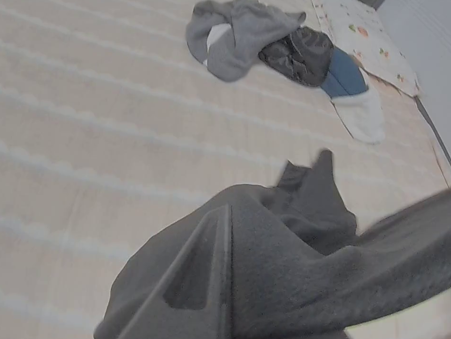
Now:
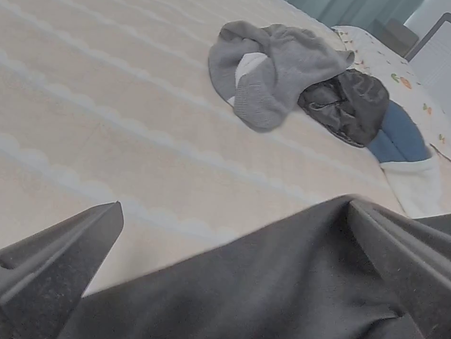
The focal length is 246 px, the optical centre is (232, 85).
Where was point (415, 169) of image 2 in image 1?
[356, 102]
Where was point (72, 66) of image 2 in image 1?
[93, 56]
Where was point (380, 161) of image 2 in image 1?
[330, 97]
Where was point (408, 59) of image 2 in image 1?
[376, 8]
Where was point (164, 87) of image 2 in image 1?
[157, 60]
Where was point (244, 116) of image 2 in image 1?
[215, 72]
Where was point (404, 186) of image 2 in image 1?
[349, 115]
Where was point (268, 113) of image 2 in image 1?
[232, 69]
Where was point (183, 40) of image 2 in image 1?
[166, 21]
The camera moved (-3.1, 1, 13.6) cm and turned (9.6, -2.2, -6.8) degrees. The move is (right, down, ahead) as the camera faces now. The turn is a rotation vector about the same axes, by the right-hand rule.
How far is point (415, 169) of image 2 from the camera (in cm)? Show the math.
In image 1: (356, 102)
Lens distortion: too large to triangulate
Depth ≈ 35.0 cm
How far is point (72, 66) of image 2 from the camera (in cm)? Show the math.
In image 1: (93, 56)
Lens distortion: too large to triangulate
Depth ≈ 24.3 cm
